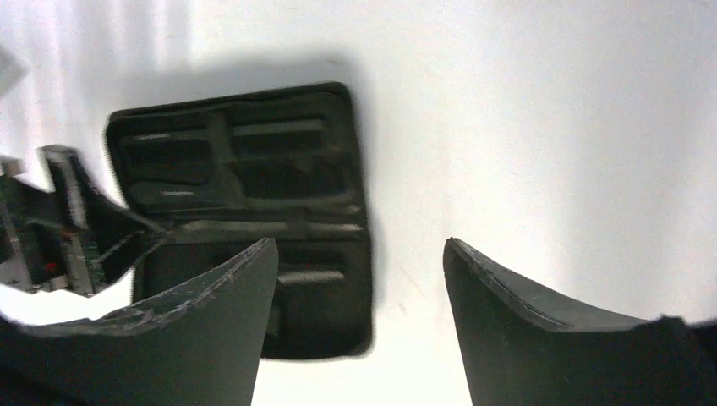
Q1. Tell which is farther away: pixel (93,265) or pixel (43,184).
A1. The farther one is pixel (43,184).

Q2. Tell which is farther away: pixel (233,358) or pixel (420,139).
A2. The farther one is pixel (420,139).

Q3. Tell which is farther away: pixel (20,24) or pixel (21,264).
A3. The farther one is pixel (20,24).

Q4. Give the depth of pixel (5,207) relative to the camera. Answer in inches.
A4. Close to 8.2 in.

Q5. Give an estimate of the distance between pixel (93,265) and pixel (420,139). Answer in inches.
A5. It comes to 9.4 in.

Q6. Please give distance of pixel (43,184) from pixel (233,358). Answer in inches.
A6. My estimate is 15.1 in.

